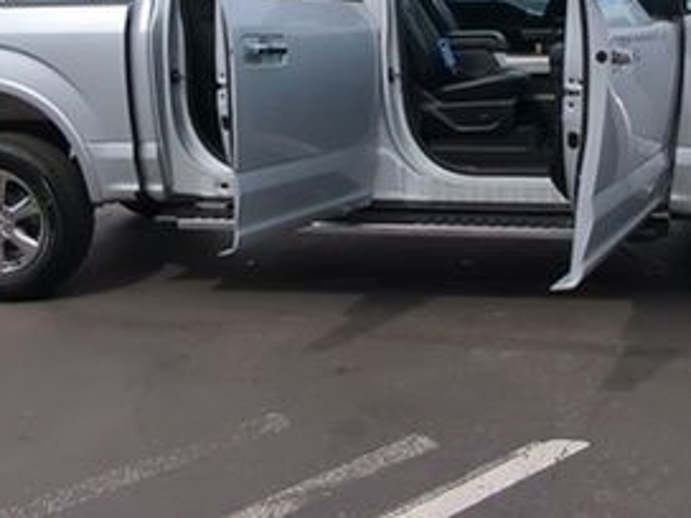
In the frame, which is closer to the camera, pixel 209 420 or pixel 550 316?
pixel 209 420

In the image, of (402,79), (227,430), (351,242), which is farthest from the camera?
(351,242)

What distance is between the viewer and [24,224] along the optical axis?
16.7ft

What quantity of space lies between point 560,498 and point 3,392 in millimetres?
2291

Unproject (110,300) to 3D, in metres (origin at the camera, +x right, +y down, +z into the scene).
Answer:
(-1.19, 0.20, 5.19)

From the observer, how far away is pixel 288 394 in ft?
13.1

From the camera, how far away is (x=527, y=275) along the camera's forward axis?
5.17 m

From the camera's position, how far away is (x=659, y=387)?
385 centimetres

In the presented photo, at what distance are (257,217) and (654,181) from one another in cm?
168

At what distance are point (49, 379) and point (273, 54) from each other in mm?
1639

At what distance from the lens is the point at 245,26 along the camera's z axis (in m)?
3.90

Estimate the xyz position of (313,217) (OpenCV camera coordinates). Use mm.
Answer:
(-136, -188, 4355)

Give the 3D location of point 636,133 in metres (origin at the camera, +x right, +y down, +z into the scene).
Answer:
(1.16, -0.50, 3.92)

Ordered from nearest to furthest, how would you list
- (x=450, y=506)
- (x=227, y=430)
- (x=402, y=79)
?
(x=450, y=506) → (x=227, y=430) → (x=402, y=79)

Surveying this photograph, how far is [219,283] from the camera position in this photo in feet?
17.6

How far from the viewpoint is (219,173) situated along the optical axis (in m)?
4.70

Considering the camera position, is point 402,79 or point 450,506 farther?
point 402,79

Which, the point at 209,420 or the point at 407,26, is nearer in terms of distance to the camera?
the point at 209,420

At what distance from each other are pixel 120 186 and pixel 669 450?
9.13 ft

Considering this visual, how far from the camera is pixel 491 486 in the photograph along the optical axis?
3269mm

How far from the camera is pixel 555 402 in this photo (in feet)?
12.4

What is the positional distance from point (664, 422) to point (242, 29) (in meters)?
2.15

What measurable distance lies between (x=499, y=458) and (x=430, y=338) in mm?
1060
